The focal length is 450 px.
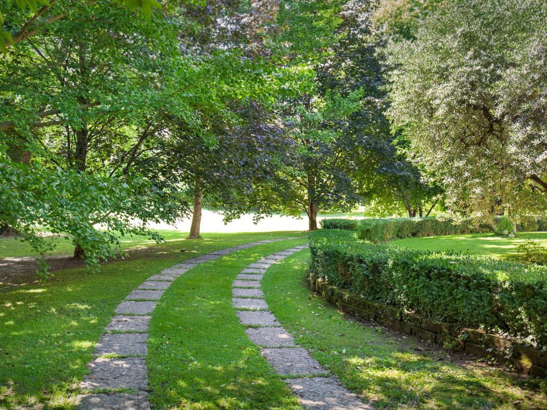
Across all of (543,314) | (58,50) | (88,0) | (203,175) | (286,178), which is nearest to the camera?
(543,314)

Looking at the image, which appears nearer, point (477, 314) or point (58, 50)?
point (477, 314)

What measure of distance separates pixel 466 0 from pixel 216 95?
20.9 ft

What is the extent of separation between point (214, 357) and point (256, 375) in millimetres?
721

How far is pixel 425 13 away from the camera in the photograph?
15611 millimetres

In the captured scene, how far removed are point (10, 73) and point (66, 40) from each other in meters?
1.40

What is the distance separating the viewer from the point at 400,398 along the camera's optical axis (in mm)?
4058

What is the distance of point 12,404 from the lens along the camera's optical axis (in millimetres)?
3888

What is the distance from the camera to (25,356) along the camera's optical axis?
5.05 m

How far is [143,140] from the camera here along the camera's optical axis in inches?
490

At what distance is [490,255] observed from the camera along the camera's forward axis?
13107mm

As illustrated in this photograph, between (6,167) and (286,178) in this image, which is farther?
(286,178)

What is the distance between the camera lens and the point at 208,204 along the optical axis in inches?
753

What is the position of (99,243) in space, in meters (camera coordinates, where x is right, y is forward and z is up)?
(-1.98, 5.15, -0.44)

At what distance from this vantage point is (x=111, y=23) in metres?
7.81

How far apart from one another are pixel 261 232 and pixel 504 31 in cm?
1888

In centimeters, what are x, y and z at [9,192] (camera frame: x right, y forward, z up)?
(-255, 437, 12)

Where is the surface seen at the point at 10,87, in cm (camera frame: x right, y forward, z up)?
(-463, 799, 207)

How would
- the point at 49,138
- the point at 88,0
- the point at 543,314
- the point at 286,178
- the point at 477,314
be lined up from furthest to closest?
the point at 286,178 → the point at 49,138 → the point at 88,0 → the point at 477,314 → the point at 543,314

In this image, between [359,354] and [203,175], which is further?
[203,175]

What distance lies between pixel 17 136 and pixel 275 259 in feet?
23.9

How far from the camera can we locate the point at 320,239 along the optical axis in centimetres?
1054

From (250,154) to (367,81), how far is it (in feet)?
36.8
